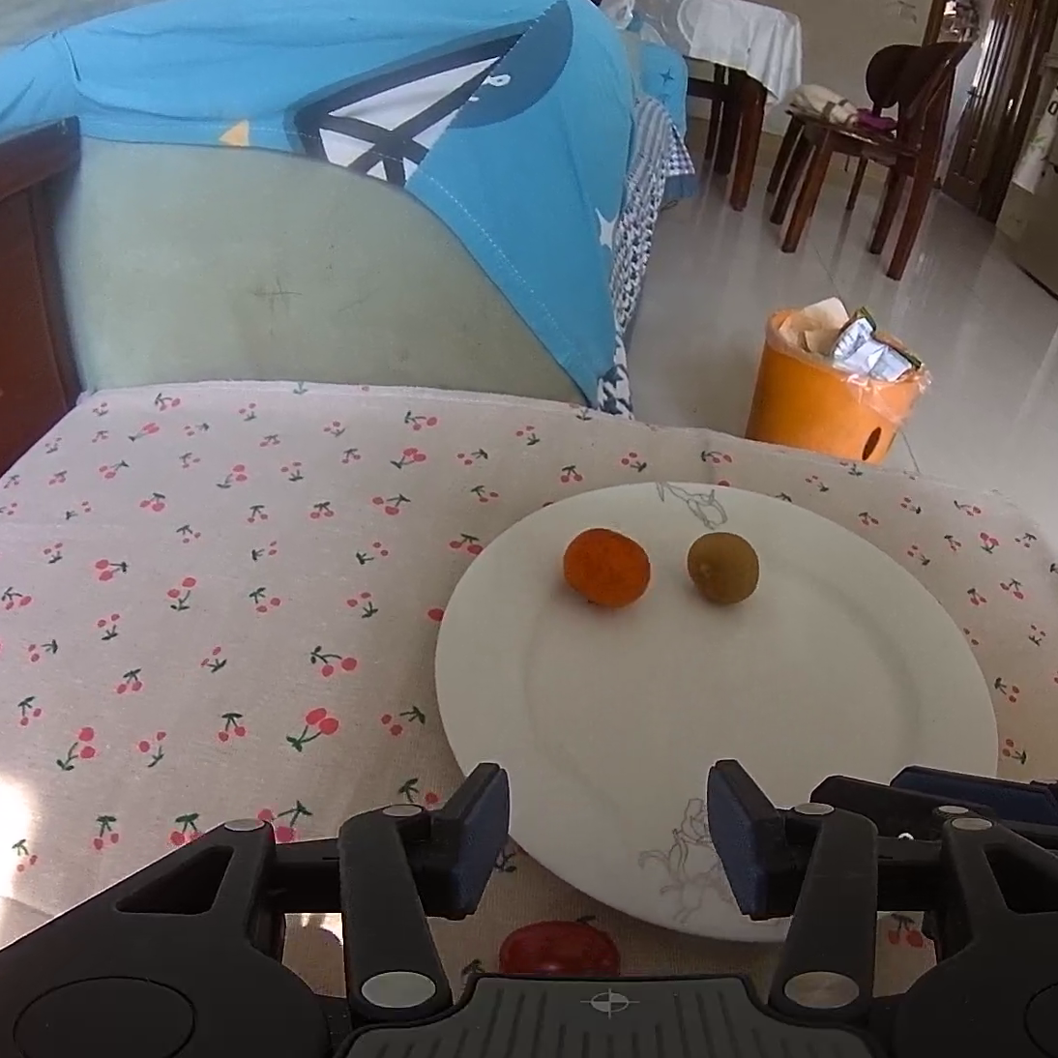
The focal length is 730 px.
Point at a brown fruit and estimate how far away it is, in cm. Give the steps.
Location: (720, 562)
Edge pixels: (722, 532), (722, 604)
Size in the image = 604 - 532 = 72 px
True size ≈ 2.9 cm
Distance = focal length * true size / size in the image = 730 * 2.9 / 72 = 29.4 cm
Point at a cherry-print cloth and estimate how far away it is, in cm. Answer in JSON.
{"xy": [184, 623], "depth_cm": 23.9}
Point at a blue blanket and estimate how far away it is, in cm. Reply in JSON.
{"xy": [479, 91], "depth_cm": 25.3}
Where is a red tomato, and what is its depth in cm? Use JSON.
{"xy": [543, 946], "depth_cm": 17.2}
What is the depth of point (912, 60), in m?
1.714
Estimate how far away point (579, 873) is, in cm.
18.9
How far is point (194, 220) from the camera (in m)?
0.287
